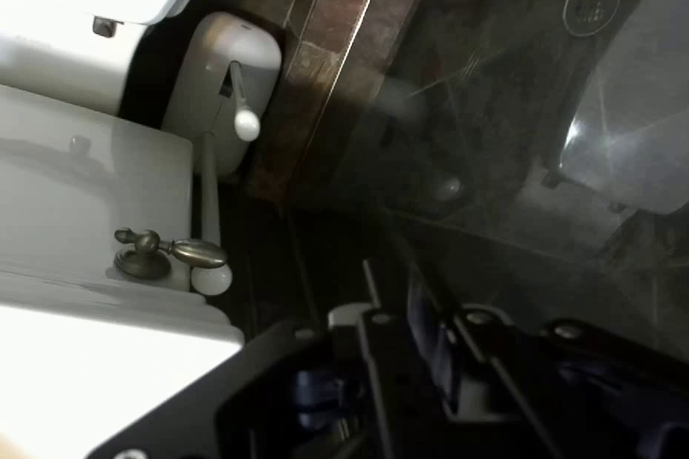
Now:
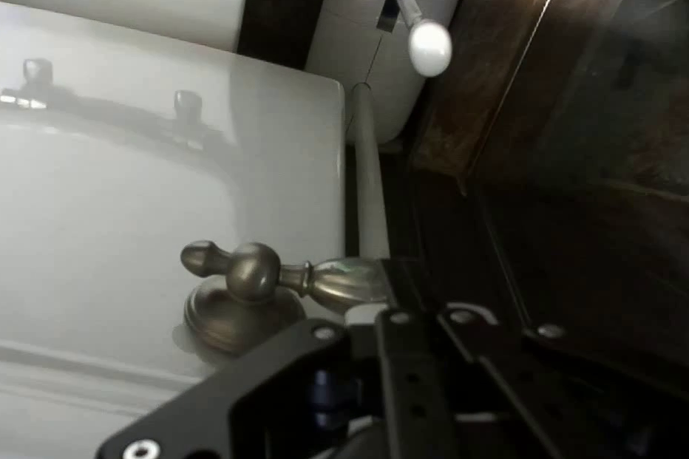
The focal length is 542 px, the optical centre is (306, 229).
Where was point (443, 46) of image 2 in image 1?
[254, 124]
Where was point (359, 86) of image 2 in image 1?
[205, 134]
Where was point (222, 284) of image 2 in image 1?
[132, 248]
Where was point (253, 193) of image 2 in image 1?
[140, 208]
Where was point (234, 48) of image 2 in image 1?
[117, 112]
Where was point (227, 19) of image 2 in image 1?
[113, 91]
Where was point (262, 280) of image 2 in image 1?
[152, 245]
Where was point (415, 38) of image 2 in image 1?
[237, 118]
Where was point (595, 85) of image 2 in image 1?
[367, 144]
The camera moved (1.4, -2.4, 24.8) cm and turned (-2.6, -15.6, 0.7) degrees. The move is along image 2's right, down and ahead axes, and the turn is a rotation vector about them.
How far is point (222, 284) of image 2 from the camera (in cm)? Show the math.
In image 1: (132, 248)
Lens distortion: small
Corrected for the turn = (132, 248) rotated by (2.6, 15.6, -0.7) degrees = (285, 224)
Parallax in x = 285 - 222 = 63 px
Pixels from centre = 285 - 306 = -21 px
Depth = (focal length * move right - pixels from centre * move ahead) / parallax = (542 * 1.4 - (-21) * 24.8) / 63 = (758.8 - (-520.8)) / 63 = 1279.6 / 63 = 20.3 cm
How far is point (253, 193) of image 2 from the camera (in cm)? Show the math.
In image 1: (140, 208)
Lens distortion: small
Corrected for the turn = (140, 208) rotated by (2.6, 15.6, -0.7) degrees = (292, 186)
Parallax in x = 292 - 253 = 39 px
Pixels from centre = 292 - 306 = -14 px
Depth = (focal length * move right - pixels from centre * move ahead) / parallax = (542 * 1.4 - (-14) * 24.8) / 39 = (758.8 - (-347.2)) / 39 = 1106 / 39 = 28.4 cm
